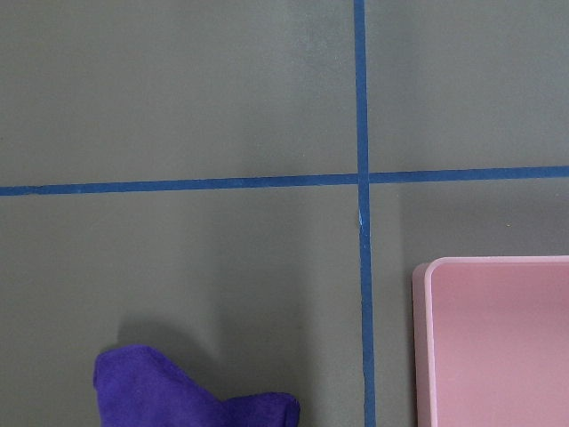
Q: The spot at pixel (159, 276) from the spot at pixel (125, 232), distance? Answer in centimeters.
A: 5.7
Q: Where along the depth axis is the spot at pixel (114, 37), counting from the camera? Answer in centimeters.
A: 43.5
Q: Work out how far the spot at pixel (159, 276) is from the camera's viewpoint. Answer in centimeters.
A: 41.0
